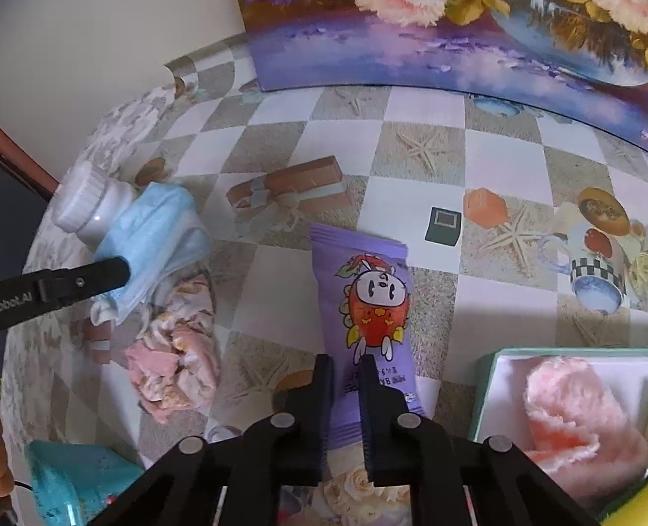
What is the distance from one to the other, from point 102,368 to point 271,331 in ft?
0.608

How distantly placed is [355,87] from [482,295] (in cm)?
22.0

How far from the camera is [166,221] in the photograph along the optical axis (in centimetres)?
16.0

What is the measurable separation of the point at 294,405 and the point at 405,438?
0.035 meters

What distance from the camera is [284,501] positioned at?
0.439ft

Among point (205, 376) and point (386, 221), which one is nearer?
point (205, 376)

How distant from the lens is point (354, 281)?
4.94 inches

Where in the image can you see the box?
(491, 389)

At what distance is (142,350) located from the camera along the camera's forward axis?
169mm

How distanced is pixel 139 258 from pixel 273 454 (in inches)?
5.61

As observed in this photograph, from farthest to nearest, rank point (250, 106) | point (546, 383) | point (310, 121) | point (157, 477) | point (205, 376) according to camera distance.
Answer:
point (250, 106) > point (310, 121) > point (205, 376) > point (546, 383) > point (157, 477)

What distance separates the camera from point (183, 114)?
0.323 meters

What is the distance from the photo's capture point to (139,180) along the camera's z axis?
0.290 metres

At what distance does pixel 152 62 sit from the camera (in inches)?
14.47

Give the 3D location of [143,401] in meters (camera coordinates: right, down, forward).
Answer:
(-0.129, 0.094, 0.165)

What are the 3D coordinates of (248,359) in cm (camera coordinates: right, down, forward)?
(-4.8, 6.0, 17.5)

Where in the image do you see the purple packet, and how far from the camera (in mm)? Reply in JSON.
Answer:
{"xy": [365, 312], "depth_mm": 120}

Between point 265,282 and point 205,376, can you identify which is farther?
point 265,282

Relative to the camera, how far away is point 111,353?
20.9 centimetres
